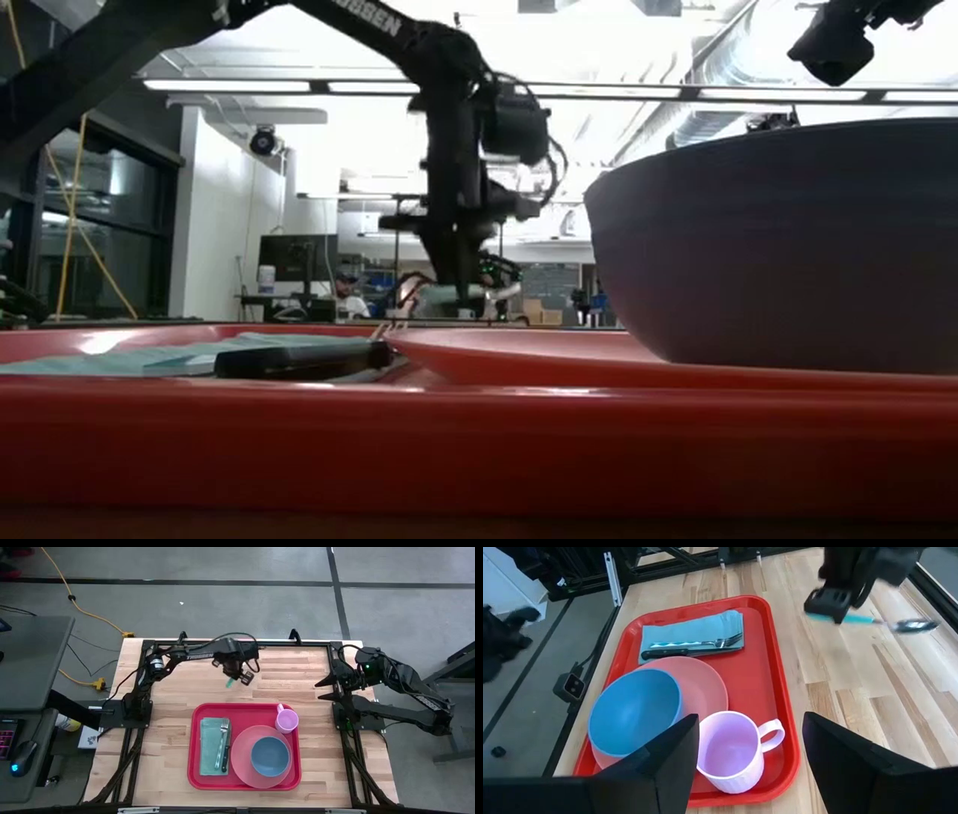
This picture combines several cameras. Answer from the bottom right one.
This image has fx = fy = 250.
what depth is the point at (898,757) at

6.3 cm from the camera.

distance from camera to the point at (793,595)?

The camera is 57.8 cm from the point at (793,595).

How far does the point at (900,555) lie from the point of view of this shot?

Maybe 28.8 cm.

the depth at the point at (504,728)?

Depth: 173.5 cm.

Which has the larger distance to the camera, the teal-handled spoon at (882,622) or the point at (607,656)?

The point at (607,656) is the more distant one.

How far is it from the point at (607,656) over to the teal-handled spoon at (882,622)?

It comes to 59.3 cm.

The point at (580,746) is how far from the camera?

Somewhere near 44.6 cm.

